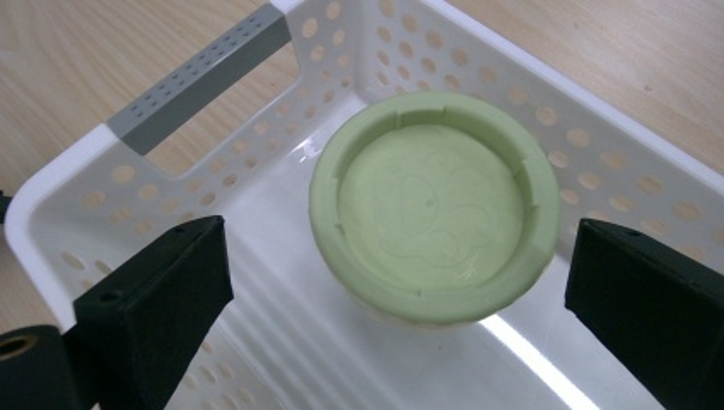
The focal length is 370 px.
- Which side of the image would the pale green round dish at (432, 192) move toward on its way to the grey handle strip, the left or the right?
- Left
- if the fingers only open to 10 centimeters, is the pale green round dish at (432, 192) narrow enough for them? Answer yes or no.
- Yes
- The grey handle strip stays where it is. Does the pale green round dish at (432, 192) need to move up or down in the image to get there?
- Up
